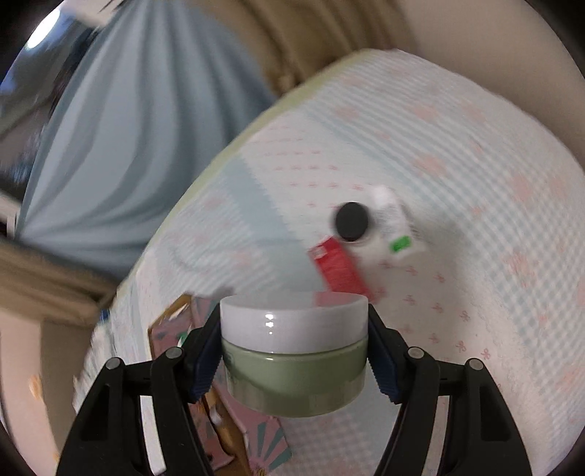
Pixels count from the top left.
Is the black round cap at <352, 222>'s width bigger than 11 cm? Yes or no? no
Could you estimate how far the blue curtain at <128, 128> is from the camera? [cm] 52.4 cm
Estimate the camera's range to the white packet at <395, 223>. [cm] 25.1 cm
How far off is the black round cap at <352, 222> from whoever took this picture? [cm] 28.4 cm
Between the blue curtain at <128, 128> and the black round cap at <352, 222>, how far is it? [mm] 772 mm
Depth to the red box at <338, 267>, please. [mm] 278 mm
